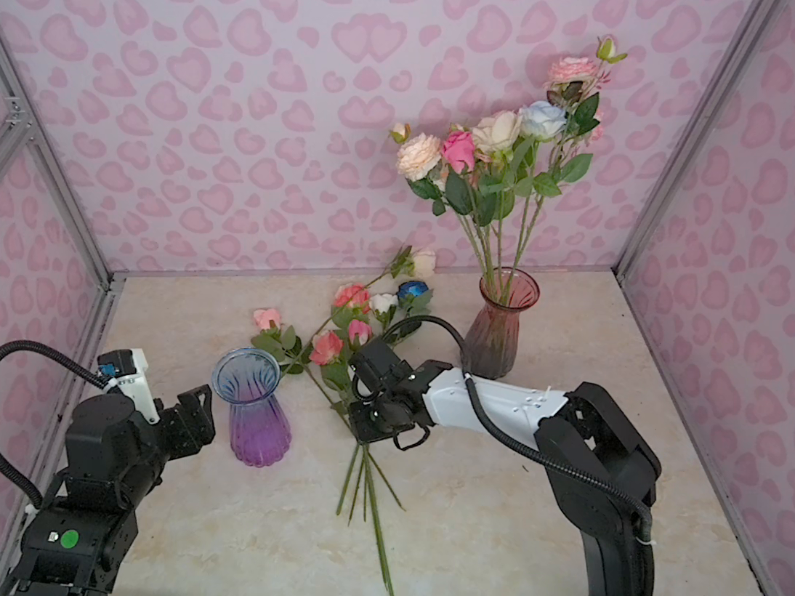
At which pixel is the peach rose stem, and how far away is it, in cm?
(418, 155), 78.9 cm
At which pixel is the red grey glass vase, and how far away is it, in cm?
(490, 340), 98.6 cm
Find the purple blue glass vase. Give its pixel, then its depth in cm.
(246, 378), 85.0 cm
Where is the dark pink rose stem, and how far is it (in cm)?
(458, 151), 77.4 cm
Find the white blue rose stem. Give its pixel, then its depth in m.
(546, 122), 0.799 m
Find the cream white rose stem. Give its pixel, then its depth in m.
(495, 133), 0.795 m
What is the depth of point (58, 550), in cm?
47.2
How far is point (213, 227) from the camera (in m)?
1.18
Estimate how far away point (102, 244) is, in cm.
120.7
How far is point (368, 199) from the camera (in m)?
1.13
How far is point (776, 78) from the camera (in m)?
0.84
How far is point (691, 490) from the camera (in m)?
0.93
